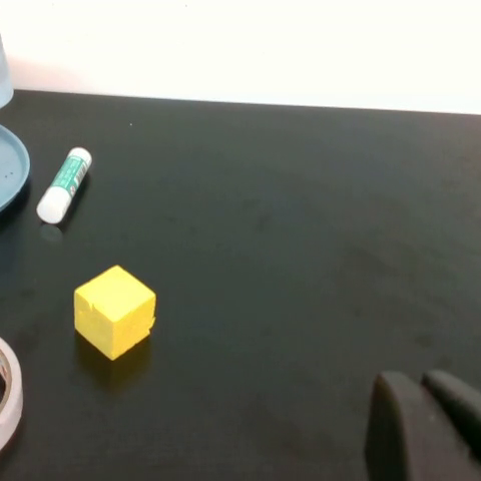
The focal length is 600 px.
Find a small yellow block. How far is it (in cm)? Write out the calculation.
Pixel: (114, 306)
Opposite edges: (83, 285), (145, 337)
Apparent span = √((145 - 83)² + (337 - 285)²) = 81 px
Real span ≈ 5.1 cm
Depth = focal length × real span / apparent span = 600 × 5.1 / 81 = 37.8 cm
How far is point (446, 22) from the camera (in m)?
0.590
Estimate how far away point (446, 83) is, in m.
0.631
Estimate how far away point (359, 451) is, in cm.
32.7
